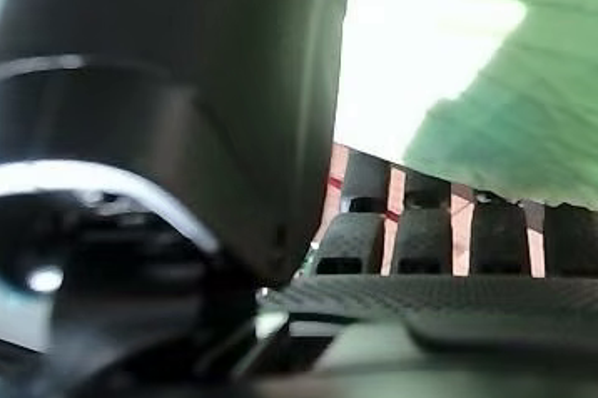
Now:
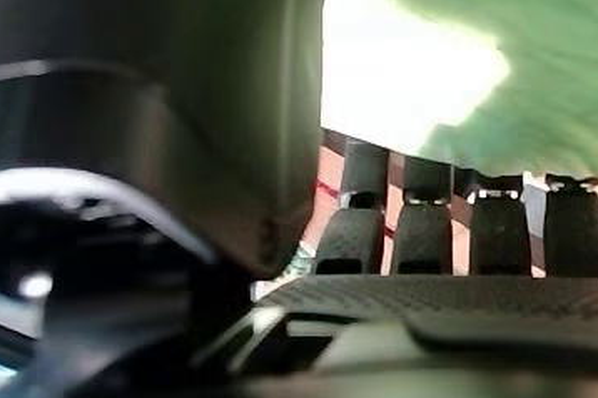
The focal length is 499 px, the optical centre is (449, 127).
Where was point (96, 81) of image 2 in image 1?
on the gripper
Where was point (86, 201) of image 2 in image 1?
on the gripper
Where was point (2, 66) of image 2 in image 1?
moved
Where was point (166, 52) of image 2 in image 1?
on the gripper
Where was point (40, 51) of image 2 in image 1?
on the gripper
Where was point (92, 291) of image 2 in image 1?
on the gripper
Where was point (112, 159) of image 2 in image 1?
on the gripper
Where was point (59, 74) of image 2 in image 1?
on the gripper
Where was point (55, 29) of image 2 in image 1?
on the gripper
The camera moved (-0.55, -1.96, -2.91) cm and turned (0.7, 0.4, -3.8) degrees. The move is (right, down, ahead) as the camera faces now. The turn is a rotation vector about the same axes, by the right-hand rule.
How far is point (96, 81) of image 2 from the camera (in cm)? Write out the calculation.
Same point in image 1: it moves with the camera, so can't triangulate
Depth by eye ≈ 4.6 cm
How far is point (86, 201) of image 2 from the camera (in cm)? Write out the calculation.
Same point in image 1: it moves with the camera, so can't triangulate
Depth by eye ≈ 4.6 cm
